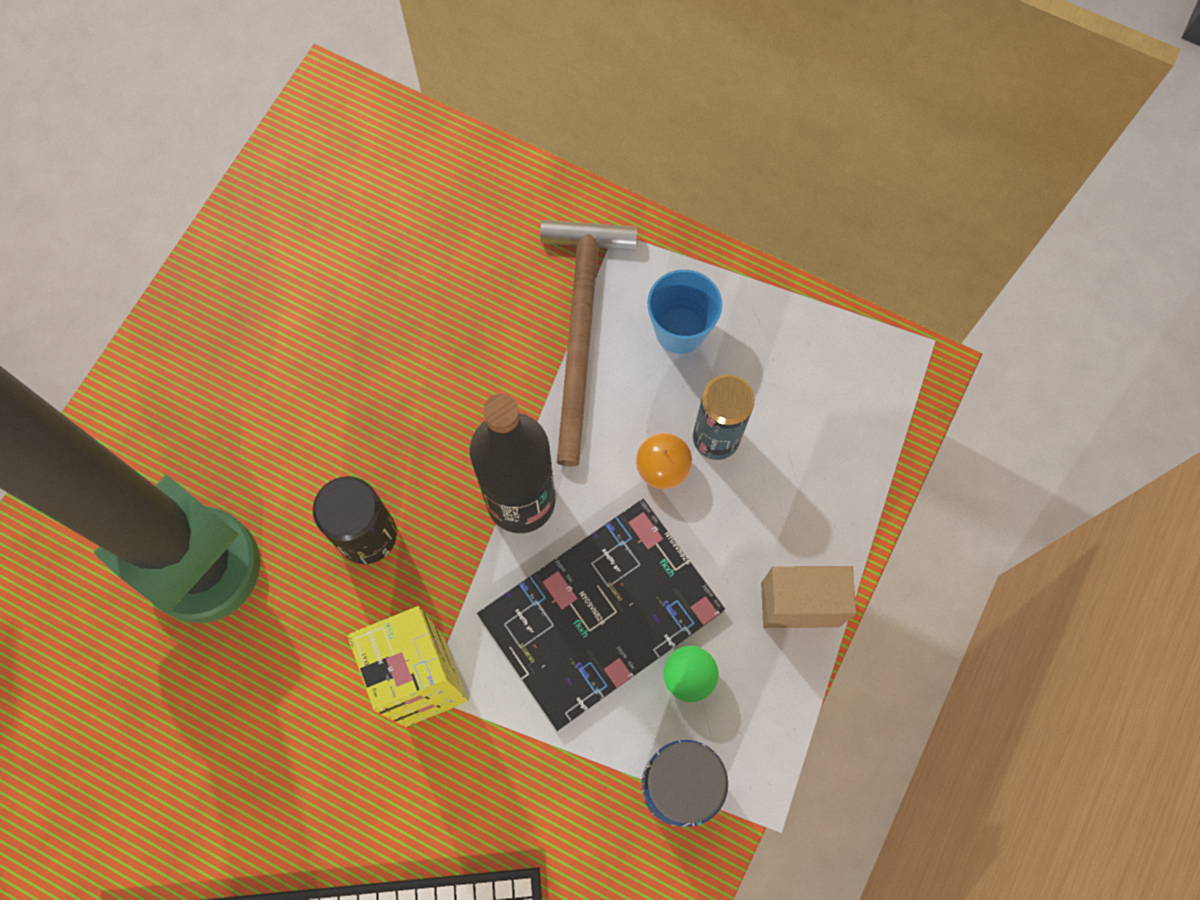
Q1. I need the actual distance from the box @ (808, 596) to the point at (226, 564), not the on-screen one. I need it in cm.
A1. The distance separating the box @ (808, 596) and the point at (226, 564) is roughly 60 cm.

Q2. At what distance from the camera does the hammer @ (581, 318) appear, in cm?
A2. In camera coordinates, the hammer @ (581, 318) has a depth of 137 cm.

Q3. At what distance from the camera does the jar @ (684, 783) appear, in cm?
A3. The picture puts the jar @ (684, 783) at a depth of 114 cm.

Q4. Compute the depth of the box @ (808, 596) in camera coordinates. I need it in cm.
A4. The z-distance from the camera to the box @ (808, 596) is 122 cm.

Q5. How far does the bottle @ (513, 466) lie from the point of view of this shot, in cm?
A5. The estimated depth of the bottle @ (513, 466) from the camera is 112 cm.

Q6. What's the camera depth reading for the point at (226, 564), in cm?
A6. The point at (226, 564) sits 127 cm from the camera.

